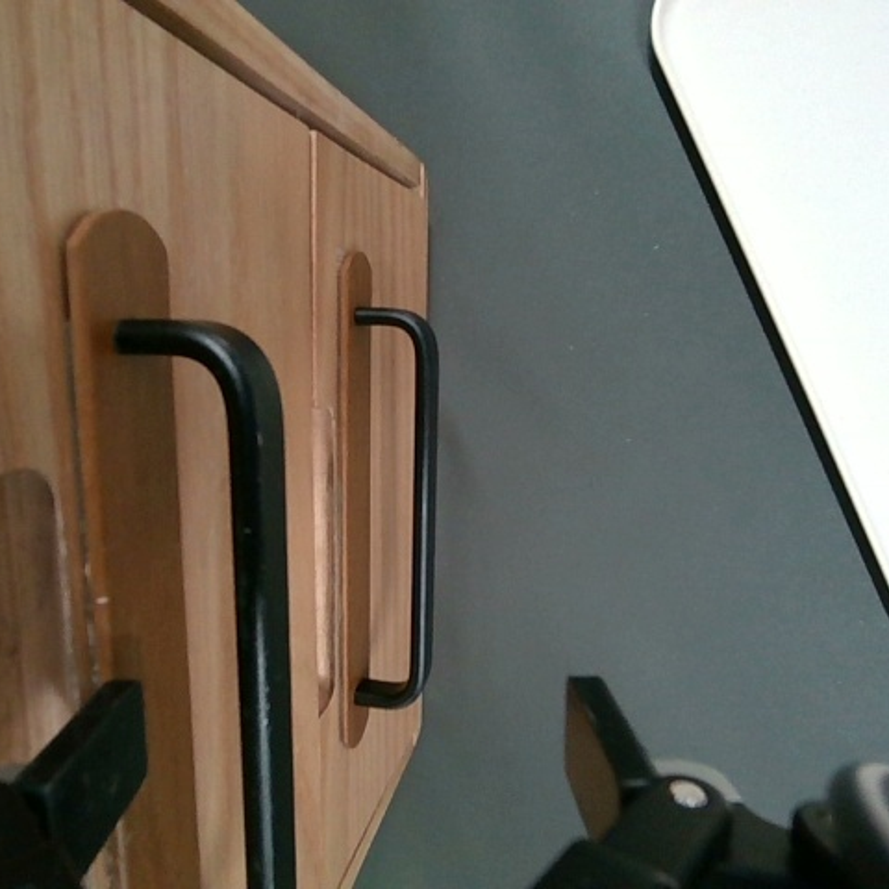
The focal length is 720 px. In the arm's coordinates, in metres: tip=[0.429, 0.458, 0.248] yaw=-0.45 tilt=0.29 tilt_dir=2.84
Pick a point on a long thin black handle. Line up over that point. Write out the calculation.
Long thin black handle: pixel (239, 365)
Where the gripper would land: (513, 457)
Offset right in the picture ~ -0.012 m
Offset up in the picture ~ 0.072 m
Picture right, in the arm's axes = (cos(yaw), sin(yaw)) = (cos(-0.45), sin(-0.45)) = (0.900, -0.435)
Picture up, in the arm's axes = (-sin(yaw), cos(yaw)) = (0.435, 0.900)
Move = offset right * picture right + offset up * picture up = -0.012 * (0.900, -0.435) + 0.072 * (0.435, 0.900) = (0.021, 0.070) m
New position = tip + move = (0.429, 0.458) + (0.021, 0.070) = (0.450, 0.528) m
Distance to move = sqrt(0.021**2 + 0.070**2) = 0.073 m
Lined up before moving (within 0.02 m)? 0.073 >= 0.02, so no
